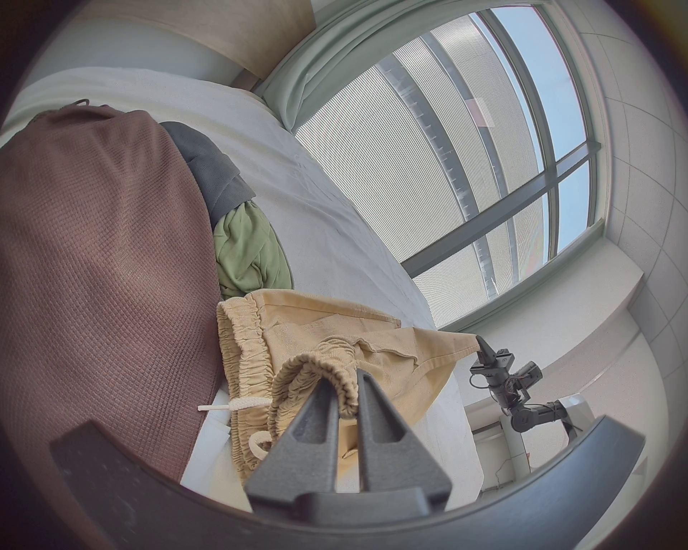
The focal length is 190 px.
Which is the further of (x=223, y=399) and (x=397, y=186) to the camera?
(x=397, y=186)

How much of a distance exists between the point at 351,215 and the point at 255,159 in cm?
56.4

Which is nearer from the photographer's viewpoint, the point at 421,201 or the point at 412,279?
the point at 421,201

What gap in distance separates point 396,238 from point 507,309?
1528 mm

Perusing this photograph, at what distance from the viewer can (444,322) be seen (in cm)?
187.4

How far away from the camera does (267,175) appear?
0.335 meters

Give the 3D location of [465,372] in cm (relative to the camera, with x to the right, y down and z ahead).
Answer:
(126.1, 100.6, 157.6)

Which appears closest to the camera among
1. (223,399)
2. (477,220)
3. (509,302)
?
(223,399)

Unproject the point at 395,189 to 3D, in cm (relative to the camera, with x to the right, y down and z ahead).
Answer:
(33.2, -56.2, 111.9)

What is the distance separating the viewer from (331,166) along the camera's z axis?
100.4 cm

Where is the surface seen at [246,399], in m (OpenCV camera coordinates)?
(-0.063, 0.081, 0.098)

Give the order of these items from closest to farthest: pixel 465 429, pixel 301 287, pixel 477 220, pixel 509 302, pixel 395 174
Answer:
pixel 301 287 → pixel 465 429 → pixel 395 174 → pixel 477 220 → pixel 509 302

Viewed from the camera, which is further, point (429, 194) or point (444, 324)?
point (444, 324)

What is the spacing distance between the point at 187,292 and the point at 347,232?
21.32 inches

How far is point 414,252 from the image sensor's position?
1487 mm

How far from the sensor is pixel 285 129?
2.436ft

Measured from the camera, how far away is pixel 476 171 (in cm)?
104.3

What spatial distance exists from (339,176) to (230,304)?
1.114 m

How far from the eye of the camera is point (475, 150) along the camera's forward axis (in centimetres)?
94.4

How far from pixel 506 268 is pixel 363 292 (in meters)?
1.882

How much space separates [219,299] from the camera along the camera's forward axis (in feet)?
0.454

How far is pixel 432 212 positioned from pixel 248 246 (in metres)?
1.383

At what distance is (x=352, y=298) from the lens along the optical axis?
1.253ft
